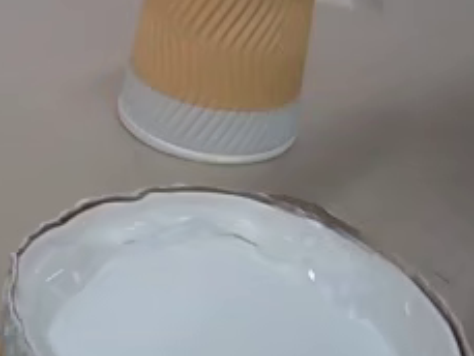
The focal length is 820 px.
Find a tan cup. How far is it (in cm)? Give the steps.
Pixel: (214, 79)
Edges: (143, 0), (307, 33)
Size in the image = sqrt((307 - 143)^2 + (33 - 0)^2) = 167 px
True size ≈ 5.8 cm
Depth = focal length * true size / size in the image = 820 * 5.8 / 167 = 28.5 cm
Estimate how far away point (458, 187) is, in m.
0.30
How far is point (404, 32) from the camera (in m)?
0.43
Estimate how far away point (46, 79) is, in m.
0.33
